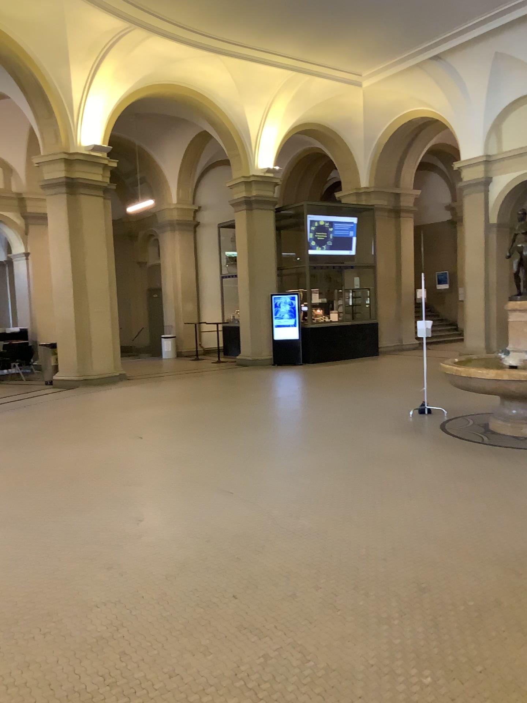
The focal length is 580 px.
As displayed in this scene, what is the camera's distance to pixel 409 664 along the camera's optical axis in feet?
8.37

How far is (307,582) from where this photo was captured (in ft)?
10.8

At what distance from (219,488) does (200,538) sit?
98 cm

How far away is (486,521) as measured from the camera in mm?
4066

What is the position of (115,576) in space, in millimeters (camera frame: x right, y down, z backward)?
(-867, 1372, -3439)

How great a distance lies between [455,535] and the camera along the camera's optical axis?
3.86 meters

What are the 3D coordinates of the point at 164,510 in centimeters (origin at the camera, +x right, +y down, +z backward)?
(-75, 128, -447)

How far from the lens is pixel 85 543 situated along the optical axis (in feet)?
12.9

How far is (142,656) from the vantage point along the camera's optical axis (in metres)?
2.67

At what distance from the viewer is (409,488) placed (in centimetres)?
476

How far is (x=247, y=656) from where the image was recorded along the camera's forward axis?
264cm

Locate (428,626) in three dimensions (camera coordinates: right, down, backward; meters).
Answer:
(0.80, 1.37, -2.83)

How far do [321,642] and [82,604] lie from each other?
4.30 feet

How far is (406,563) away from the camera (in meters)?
3.50
